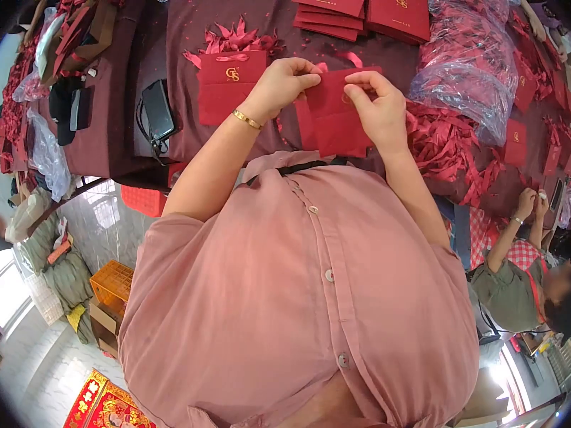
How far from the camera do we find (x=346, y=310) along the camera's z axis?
155mm

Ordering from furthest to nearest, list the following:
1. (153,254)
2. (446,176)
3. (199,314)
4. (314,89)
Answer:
(446,176), (314,89), (153,254), (199,314)

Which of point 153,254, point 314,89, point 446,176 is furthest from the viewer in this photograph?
point 446,176

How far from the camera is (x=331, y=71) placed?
282mm

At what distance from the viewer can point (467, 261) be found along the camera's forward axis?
684 millimetres

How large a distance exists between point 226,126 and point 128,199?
1.05 metres

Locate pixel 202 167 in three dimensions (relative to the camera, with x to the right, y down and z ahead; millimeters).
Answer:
(-108, -61, 266)

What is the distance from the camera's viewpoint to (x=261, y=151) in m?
0.48

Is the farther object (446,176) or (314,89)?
(446,176)

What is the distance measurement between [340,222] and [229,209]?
0.412 feet

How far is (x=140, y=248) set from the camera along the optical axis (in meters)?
0.24

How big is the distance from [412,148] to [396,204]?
25.3 cm

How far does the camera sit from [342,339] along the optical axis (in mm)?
138

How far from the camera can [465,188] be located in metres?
0.46

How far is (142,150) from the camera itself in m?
0.51

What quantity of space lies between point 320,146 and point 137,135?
52.5 cm

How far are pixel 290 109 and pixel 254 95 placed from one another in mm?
228

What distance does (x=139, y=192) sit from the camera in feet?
3.03

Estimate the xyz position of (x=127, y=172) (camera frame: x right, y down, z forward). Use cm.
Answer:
(-52.1, -13.5, 57.5)

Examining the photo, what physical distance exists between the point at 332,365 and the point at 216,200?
237mm

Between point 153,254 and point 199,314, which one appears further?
point 153,254

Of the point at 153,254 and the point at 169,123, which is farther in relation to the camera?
the point at 169,123

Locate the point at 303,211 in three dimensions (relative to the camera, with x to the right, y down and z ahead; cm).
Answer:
(1.9, -0.3, 22.2)
